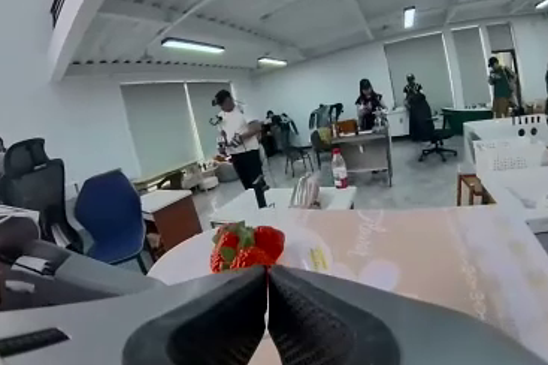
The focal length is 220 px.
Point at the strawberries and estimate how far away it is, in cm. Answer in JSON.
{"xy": [248, 244], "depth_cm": 16.7}
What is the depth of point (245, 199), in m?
1.302
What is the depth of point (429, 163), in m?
3.180
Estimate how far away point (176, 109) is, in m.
4.583
